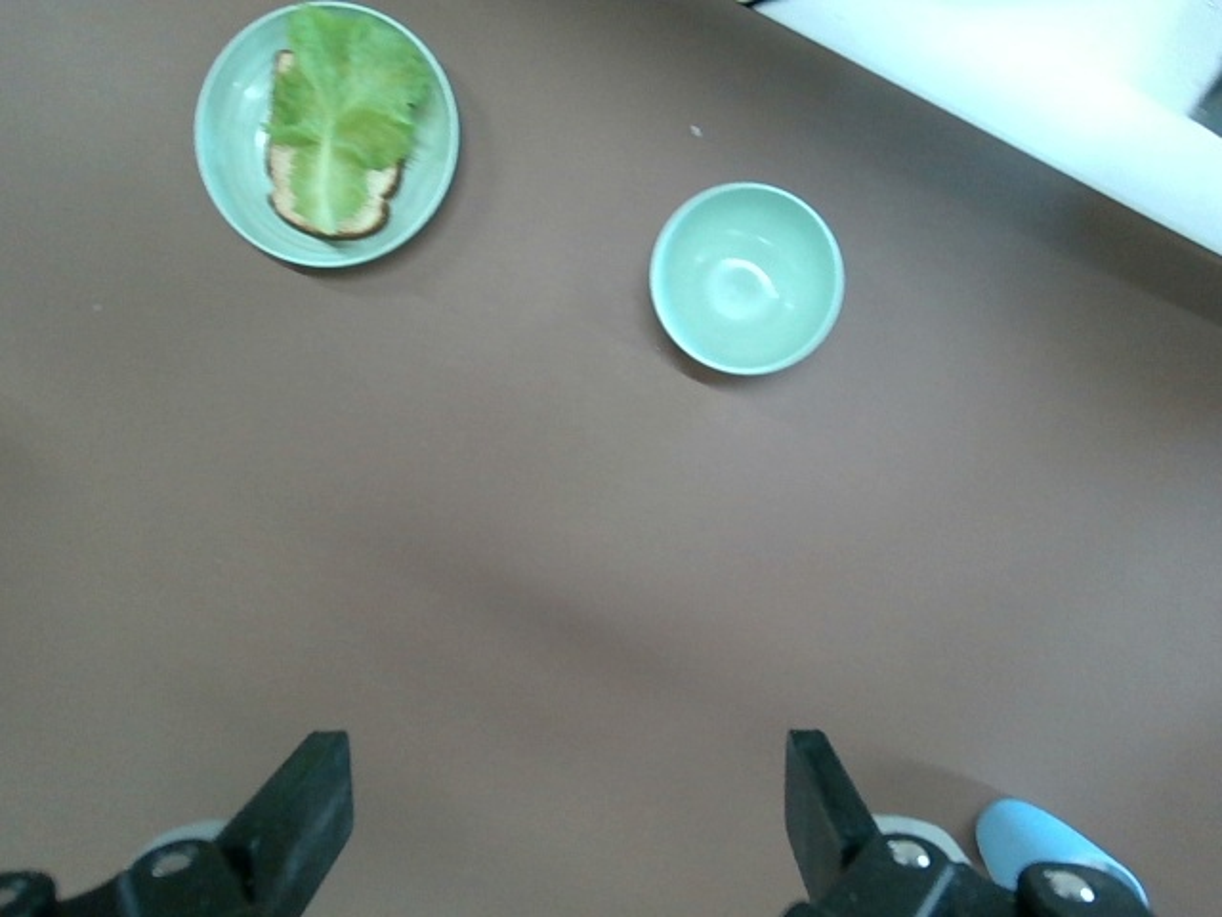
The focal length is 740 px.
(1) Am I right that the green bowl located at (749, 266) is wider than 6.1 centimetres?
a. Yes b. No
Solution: a
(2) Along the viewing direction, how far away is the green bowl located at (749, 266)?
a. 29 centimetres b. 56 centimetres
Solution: b
